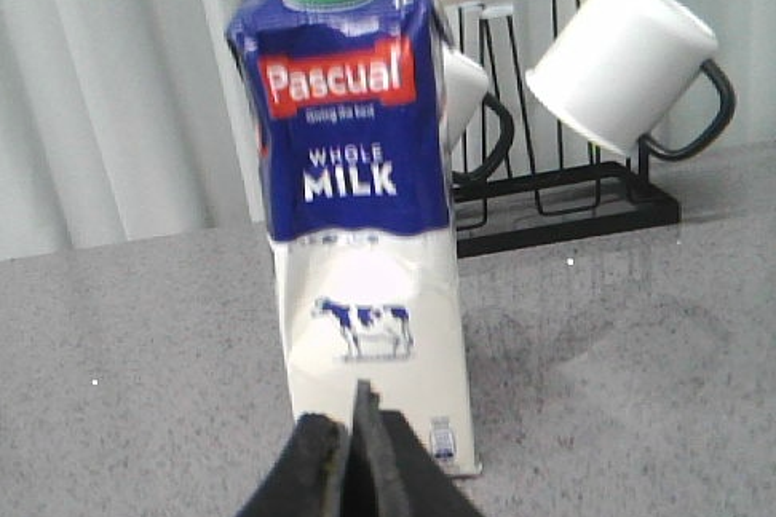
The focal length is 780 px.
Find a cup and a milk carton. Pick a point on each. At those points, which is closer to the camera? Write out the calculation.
Cup: at (626, 56), depth ≈ 48.3 cm
Milk carton: at (336, 34), depth ≈ 26.6 cm
Compare the depths: 26.6 < 48.3
Answer: milk carton
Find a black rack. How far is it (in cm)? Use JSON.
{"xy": [566, 201], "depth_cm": 63.2}
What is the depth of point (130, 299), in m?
0.600
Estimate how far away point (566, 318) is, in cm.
45.2
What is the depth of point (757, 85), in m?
0.714
